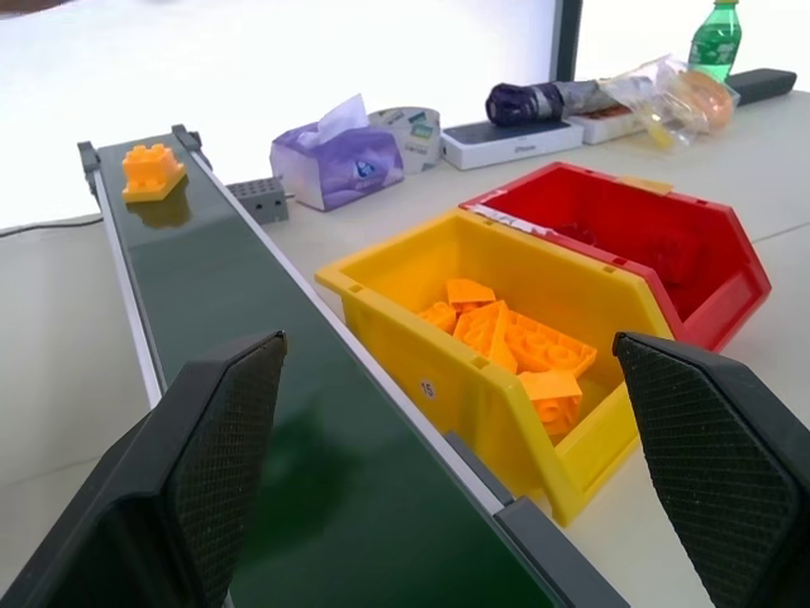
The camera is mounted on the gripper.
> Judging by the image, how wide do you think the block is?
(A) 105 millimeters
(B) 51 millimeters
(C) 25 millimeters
(B) 51 millimeters
